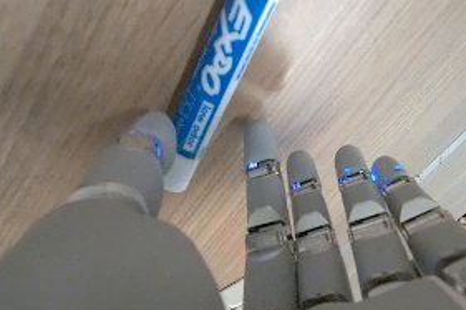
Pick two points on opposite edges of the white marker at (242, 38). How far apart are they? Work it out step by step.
Actual size ≈ 1.5 cm
Opposite edges: (216, 25), (257, 46)
Size in the image = √((257 - 216)² + (46 - 25)²) = 46 px
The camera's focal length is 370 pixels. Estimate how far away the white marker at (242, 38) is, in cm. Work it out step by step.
Distance from the camera = focal length × actual size / size in the image = 370 × 1.5 / 46 = 12.1 cm
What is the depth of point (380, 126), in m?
0.238
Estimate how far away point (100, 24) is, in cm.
11.2
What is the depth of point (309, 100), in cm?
18.6
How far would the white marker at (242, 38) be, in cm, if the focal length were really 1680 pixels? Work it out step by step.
Distance from the camera = focal length × actual size / size in the image = 1680 × 1.5 / 46 = 54.8 cm
